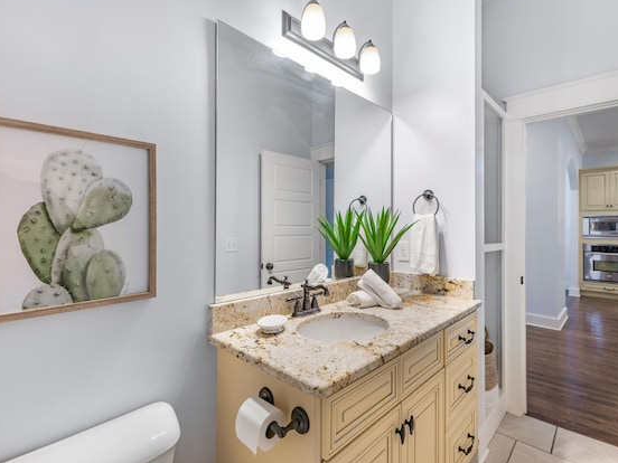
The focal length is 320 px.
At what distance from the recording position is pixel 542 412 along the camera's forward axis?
2221 mm

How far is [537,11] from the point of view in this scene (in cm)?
210

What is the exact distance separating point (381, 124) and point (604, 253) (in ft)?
19.8

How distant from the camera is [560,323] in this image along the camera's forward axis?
397 centimetres

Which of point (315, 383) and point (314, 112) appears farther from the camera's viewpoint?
point (314, 112)

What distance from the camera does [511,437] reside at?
1.98 metres

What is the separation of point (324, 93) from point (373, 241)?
844 millimetres

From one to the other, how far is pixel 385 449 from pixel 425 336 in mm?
398

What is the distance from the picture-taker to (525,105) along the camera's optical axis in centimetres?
213

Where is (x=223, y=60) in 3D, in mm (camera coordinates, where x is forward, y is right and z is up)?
(1223, -317, 640)

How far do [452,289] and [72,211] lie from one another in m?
1.72

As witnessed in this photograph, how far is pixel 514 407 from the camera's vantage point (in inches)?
87.6

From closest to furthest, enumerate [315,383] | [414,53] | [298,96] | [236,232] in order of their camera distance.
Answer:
[315,383] < [236,232] < [298,96] < [414,53]

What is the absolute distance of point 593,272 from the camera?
557 cm

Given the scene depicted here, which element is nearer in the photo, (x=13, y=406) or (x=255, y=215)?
(x=13, y=406)

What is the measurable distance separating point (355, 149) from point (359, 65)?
0.44 m

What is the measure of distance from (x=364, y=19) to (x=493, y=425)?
8.65ft

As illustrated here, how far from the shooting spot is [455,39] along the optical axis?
5.78 feet

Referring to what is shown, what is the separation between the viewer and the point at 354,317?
1.48 m

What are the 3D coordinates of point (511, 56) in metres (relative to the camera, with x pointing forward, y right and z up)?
(2.23, 1.46, 1.26)

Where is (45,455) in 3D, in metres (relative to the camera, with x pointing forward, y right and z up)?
(0.82, -0.63, -0.54)

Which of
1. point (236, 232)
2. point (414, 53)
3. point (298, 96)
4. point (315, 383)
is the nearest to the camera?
point (315, 383)

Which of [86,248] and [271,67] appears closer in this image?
[86,248]
